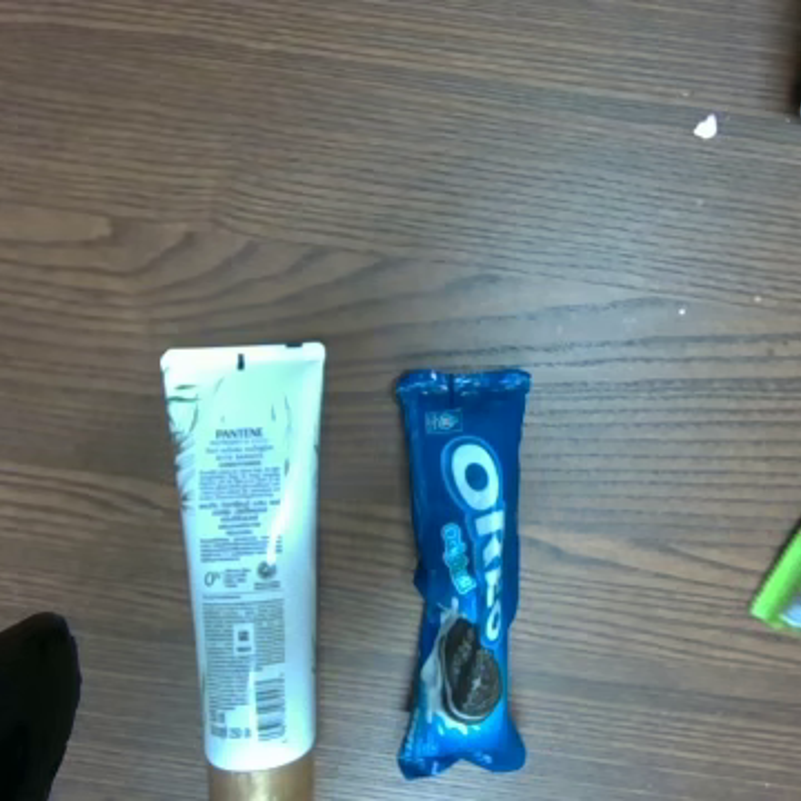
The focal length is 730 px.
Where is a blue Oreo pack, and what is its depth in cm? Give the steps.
Position in the image: (461, 410)
Edge pixels: (462, 375), (465, 757)
Span in the image = sqrt((465 - 462)^2 + (757 - 375)^2) = 382 px
Physical span ≈ 17.5 cm
Distance = focal length * physical span / span in the image = 730 * 17.5 / 382 = 33.4 cm
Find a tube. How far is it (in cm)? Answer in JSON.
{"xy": [245, 390], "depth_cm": 33.8}
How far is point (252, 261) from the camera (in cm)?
34.7
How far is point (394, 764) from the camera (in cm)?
36.3
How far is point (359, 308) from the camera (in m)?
0.35
